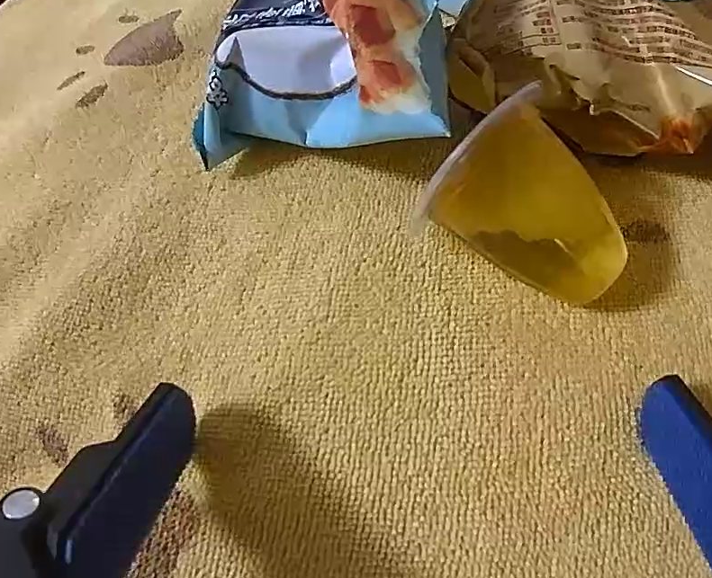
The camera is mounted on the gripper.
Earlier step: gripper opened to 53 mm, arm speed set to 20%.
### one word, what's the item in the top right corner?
Bag

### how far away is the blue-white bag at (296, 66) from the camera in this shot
~13.6 cm

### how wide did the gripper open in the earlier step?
It opened to 53 mm.

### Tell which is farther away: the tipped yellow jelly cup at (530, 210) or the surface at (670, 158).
the surface at (670, 158)

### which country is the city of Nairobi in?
Nairobi is in Kenya.

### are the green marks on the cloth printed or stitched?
Marks are brown, not green

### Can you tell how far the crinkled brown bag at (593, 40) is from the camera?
~11.9 cm

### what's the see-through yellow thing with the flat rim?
It looks like a small jelly cup lying on its side.

